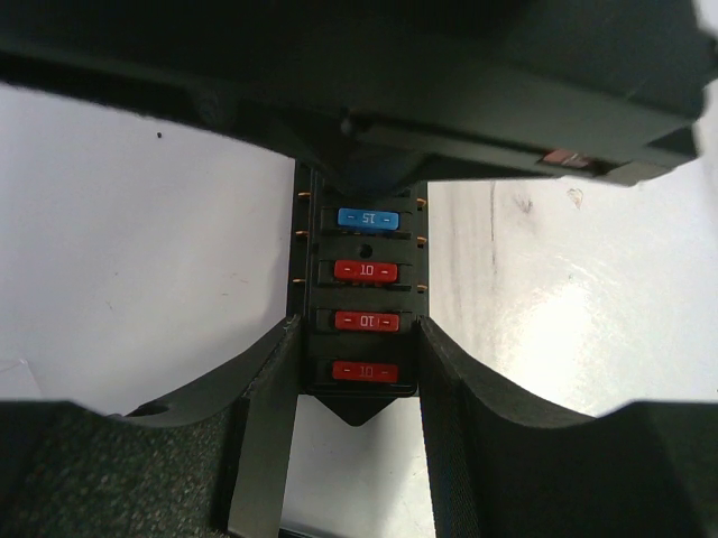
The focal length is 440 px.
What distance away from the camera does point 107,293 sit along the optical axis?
0.162 meters

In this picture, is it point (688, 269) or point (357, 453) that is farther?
point (688, 269)

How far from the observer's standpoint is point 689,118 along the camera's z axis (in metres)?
0.046

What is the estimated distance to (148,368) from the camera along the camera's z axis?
15.7cm

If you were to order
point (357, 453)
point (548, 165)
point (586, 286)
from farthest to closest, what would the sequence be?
point (586, 286)
point (357, 453)
point (548, 165)

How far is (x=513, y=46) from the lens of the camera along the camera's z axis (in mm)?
35

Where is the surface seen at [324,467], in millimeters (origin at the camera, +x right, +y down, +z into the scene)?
(-12, 70, 155)

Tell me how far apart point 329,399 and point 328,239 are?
0.052 m

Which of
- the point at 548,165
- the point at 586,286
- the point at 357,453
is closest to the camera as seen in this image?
the point at 548,165

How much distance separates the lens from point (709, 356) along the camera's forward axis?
177 millimetres

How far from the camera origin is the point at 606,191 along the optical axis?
188 millimetres

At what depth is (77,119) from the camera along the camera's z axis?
0.573 feet

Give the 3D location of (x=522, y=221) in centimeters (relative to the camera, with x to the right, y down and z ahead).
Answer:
(6.8, -2.1, 18.2)

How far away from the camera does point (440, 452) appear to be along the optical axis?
100mm

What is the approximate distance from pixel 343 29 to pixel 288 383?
97mm

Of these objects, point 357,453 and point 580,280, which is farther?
point 580,280

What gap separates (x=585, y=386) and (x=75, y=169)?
0.709 feet

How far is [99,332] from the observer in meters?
0.159

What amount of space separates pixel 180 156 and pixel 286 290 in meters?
0.070

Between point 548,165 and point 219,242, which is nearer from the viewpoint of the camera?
point 548,165

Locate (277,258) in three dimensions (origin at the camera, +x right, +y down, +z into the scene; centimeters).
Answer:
(-3.1, -0.5, 17.0)

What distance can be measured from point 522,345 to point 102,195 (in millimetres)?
173
